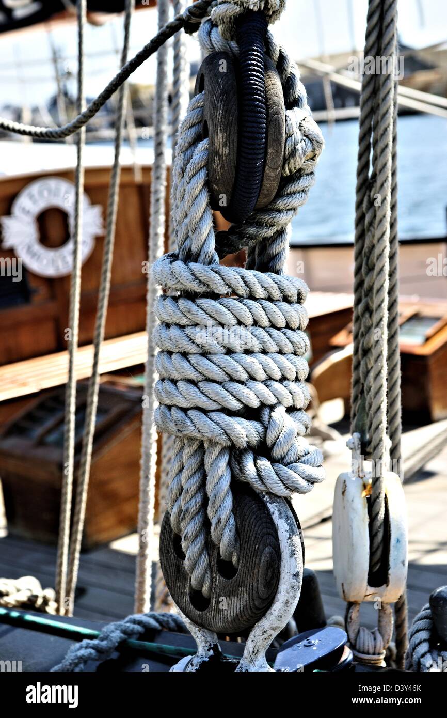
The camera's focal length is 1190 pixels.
Relative to the camera, the white painted pulley block seen at (360,539) sits at a depth of five feet.
The white painted pulley block seen at (360,539) and the wooden pulley block seen at (242,587) are one foot apart.
